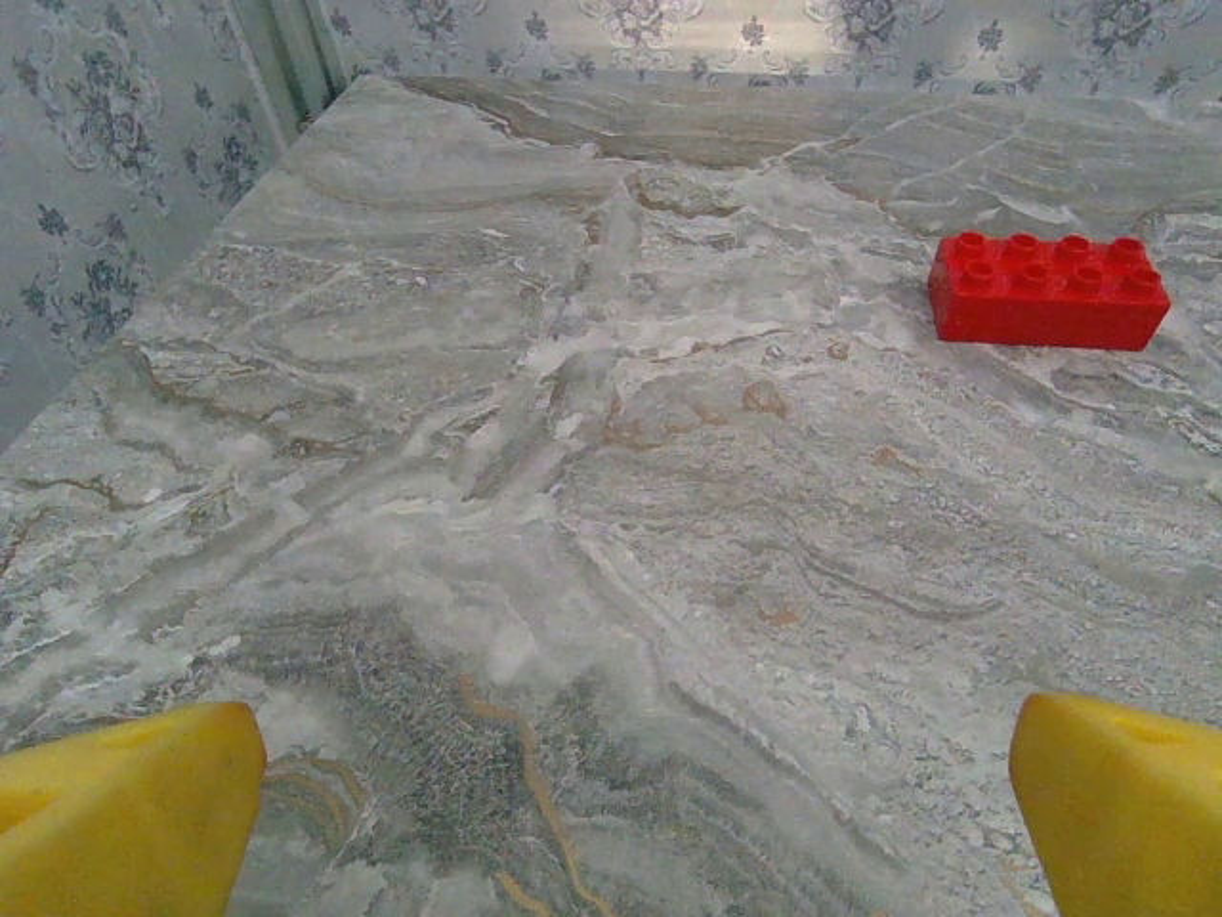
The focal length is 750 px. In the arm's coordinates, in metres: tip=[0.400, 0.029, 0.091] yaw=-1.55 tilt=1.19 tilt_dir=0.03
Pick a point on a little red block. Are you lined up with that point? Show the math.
Little red block: pixel (1051, 291)
Where the gripper would land, going straight down: (641, 893)
Offset right in the image ≈ 0.130 m
Offset up in the image ≈ 0.160 m
Image right, in the arm's axes = (cos(yaw), sin(yaw)) = (cos(-1.55), sin(-1.55)) = (0.021, -1.000)
Image up, in the arm's axes = (-sin(yaw), cos(yaw)) = (1.000, 0.021)
Move = offset right · image right + offset up · image up = 0.130 · (0.021, -1.000) + 0.160 · (1.000, 0.021) = (0.163, -0.127) m
New position = tip + move = (0.400, 0.029) + (0.163, -0.127) = (0.563, -0.098) m
Length of the move = √(0.163² + (-0.127)²) = 0.207 m
Lined up (within 0.02 m)? 0.207 ≥ 0.02, so no
